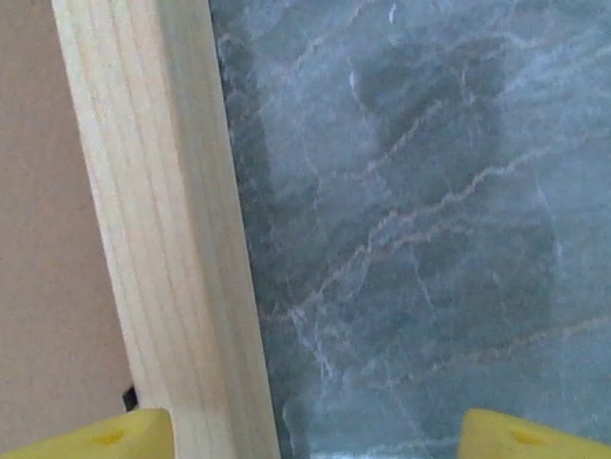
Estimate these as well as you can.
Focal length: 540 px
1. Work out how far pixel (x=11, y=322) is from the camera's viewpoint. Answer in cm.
about 12.0 cm
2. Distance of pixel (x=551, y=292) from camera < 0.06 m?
no
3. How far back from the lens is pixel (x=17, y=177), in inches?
about 4.4 in
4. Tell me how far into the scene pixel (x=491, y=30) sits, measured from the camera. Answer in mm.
about 98 mm
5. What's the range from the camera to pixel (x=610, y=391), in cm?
about 11.0 cm
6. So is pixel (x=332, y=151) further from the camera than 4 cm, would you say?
yes
